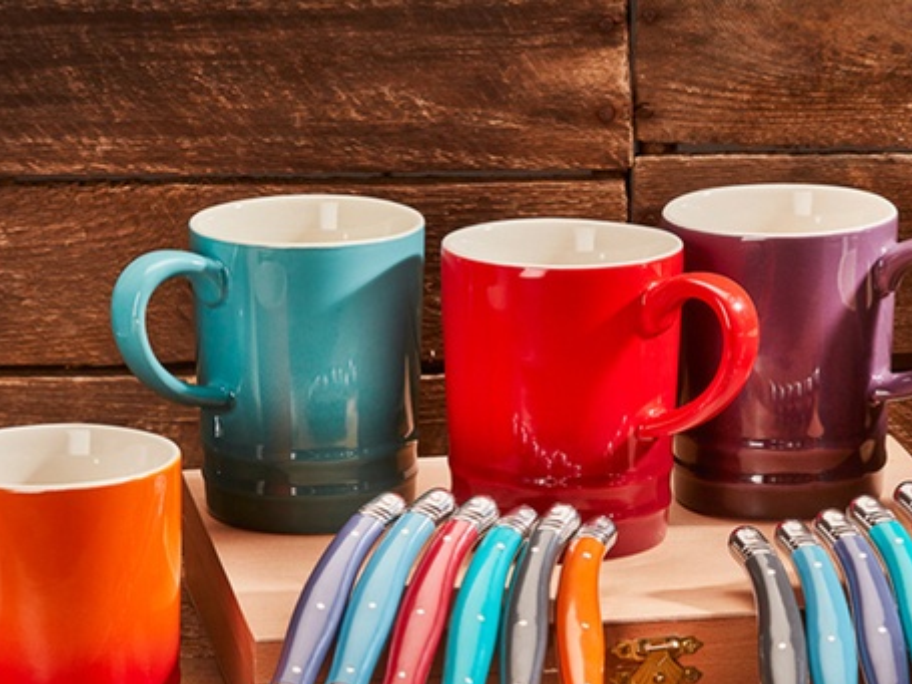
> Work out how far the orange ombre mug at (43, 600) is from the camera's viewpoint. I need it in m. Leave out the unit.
1.030
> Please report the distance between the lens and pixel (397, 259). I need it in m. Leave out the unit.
1.157
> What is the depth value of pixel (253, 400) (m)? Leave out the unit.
1.161
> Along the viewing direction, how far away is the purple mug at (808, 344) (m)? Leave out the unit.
1.159
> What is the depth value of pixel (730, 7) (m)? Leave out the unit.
1.233
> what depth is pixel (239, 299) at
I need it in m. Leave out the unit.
1.146
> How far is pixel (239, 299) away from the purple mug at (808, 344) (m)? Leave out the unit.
0.207
